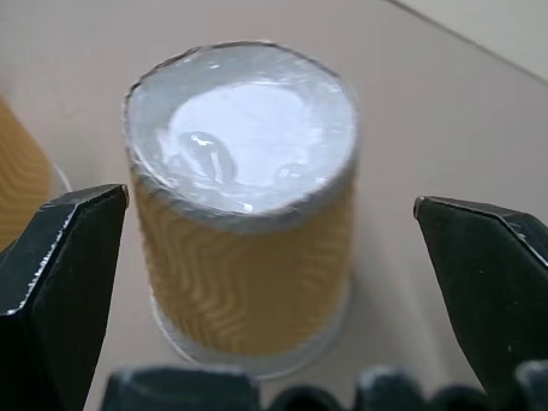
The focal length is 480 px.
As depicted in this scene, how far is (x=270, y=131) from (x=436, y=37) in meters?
0.181

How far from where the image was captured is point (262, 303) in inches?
4.64

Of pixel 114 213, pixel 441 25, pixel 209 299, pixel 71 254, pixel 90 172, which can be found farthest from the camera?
pixel 441 25

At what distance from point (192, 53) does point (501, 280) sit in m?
0.086

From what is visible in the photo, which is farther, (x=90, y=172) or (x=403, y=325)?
(x=90, y=172)

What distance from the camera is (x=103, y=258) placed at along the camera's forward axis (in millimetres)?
86

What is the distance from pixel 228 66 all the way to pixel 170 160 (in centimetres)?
3.2

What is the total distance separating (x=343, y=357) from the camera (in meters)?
0.147

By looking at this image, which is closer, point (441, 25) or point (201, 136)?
point (201, 136)

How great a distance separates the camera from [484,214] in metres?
0.083

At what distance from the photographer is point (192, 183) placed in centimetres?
9.3

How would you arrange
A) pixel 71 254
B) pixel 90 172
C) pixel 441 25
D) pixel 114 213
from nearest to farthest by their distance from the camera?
pixel 71 254 < pixel 114 213 < pixel 90 172 < pixel 441 25

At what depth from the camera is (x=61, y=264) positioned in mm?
65

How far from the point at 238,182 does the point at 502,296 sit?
49 mm

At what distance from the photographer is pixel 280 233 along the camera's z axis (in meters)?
0.099

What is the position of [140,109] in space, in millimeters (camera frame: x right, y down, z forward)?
(-31, -22, 106)

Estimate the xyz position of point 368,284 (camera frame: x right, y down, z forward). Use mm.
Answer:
(30, 25, 159)

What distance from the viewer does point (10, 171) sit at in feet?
0.504

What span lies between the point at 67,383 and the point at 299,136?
0.063m

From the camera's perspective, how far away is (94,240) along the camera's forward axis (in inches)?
3.12

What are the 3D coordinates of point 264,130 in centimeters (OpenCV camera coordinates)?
(-0.2, -1.6, 10.3)

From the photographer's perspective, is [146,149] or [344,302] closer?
[146,149]

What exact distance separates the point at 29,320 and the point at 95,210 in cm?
2.7
